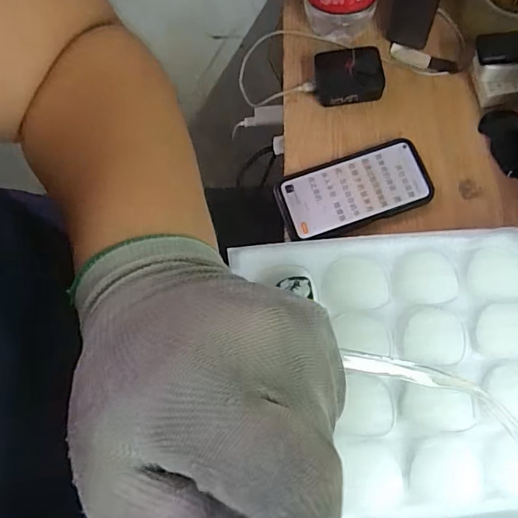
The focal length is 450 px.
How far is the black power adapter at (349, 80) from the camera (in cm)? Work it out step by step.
Opposite edges: (313, 76), (385, 76)
True size parallel to the image plane ≈ 8.4 cm
Apparent size = 385 - 313 = 72 px
Distance from the camera = focal length · true size / apparent size = 450 · 8.4 / 72 = 52.5 cm
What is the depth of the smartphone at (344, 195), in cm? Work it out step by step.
Opposite edges: (282, 218), (425, 169)
True size parallel to the image plane ≈ 16.6 cm
Apparent size = √((425 - 282)² + (218 - 169)²) = 151 px
Distance from the camera = focal length · true size / apparent size = 450 · 16.6 / 151 = 49.5 cm
